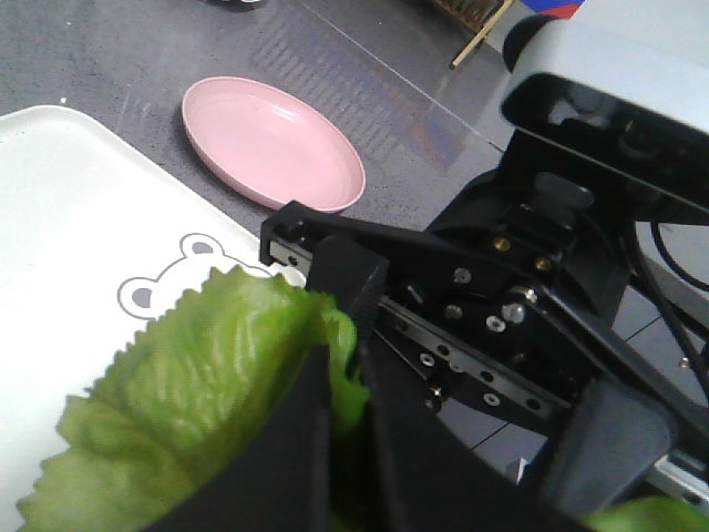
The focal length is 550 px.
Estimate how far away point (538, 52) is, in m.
0.143
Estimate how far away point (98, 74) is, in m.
0.524
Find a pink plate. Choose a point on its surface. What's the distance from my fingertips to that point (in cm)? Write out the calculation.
Where the fingertips would meet: pixel (342, 379), depth ≈ 12.0 cm
Pink plate: pixel (261, 139), depth ≈ 57.4 cm
Ahead = object depth − fingertip depth = 57.4 − 12.0 = 45.4 cm
Right of the fingertips ≈ -8.3 cm
Down from the fingertips ≈ -13.9 cm
Distance = √(ahead² + right² + down²) = √(45.4² + (-8.3)² + (-13.9)²) = 48.2 cm
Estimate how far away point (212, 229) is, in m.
0.449
